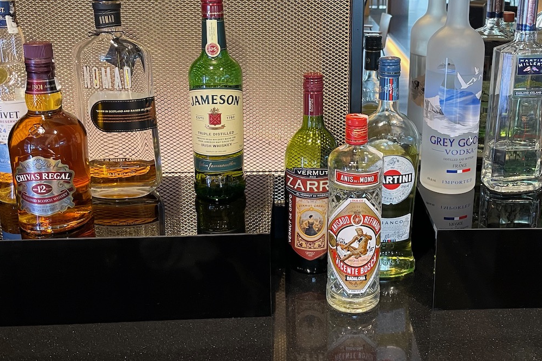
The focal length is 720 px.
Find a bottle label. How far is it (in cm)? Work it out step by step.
Position in the image: (354, 244)
Edges: (354, 198), (354, 294)
Apparent size = 294 - 198 = 96 px
Physical size: about 12.1 cm
Depth = focal length * physical size / apparent size = 720 * 12.1 / 96 = 90.8 cm
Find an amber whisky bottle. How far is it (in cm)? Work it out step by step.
Position in the image: (49, 154)
Edges: (37, 41), (55, 236)
Apparent size = sqrt((55 - 37)^2 + (236 - 41)^2) = 196 px
Physical size: about 24.0 cm
Depth = focal length * physical size / apparent size = 720 * 24.0 / 196 = 88.2 cm
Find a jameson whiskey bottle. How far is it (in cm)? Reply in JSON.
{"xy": [217, 106], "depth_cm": 94.6}
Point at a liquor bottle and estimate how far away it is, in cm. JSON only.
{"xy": [452, 90], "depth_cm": 98.8}
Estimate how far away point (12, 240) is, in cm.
87.1
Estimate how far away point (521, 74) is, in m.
1.00
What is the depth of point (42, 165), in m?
0.87
